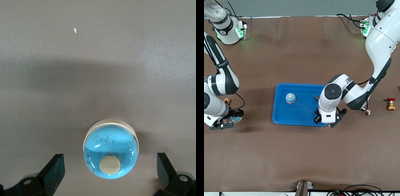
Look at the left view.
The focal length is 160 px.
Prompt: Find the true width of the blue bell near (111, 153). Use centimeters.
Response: 5.8 cm

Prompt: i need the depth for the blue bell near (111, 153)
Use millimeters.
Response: 154 mm

